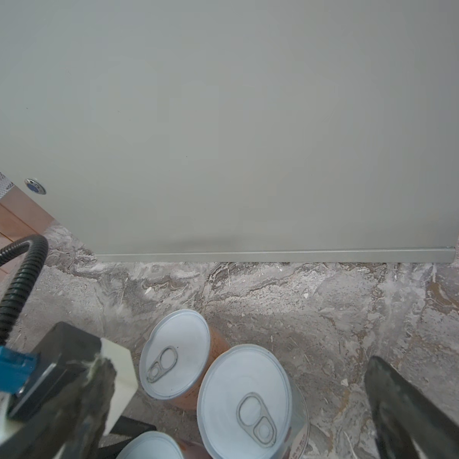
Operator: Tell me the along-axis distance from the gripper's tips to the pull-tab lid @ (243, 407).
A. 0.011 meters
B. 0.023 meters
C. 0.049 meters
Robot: C.
